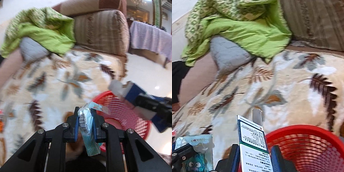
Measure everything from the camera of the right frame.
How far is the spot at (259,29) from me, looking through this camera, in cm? Measured from the camera, the spot at (259,29) is 74.2 cm away.
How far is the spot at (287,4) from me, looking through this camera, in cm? Measured from the camera, the spot at (287,4) is 60.5 cm away.
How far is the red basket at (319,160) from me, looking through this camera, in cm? Measured from the camera, the red basket at (319,160) is 22.4 cm away.
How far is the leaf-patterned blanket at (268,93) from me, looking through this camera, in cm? Measured from the camera, the leaf-patterned blanket at (268,93) is 39.6 cm away.
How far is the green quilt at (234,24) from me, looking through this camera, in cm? Measured from the camera, the green quilt at (234,24) is 74.8 cm away.
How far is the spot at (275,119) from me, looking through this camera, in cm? Measured from the camera, the spot at (275,119) is 30.3 cm away.
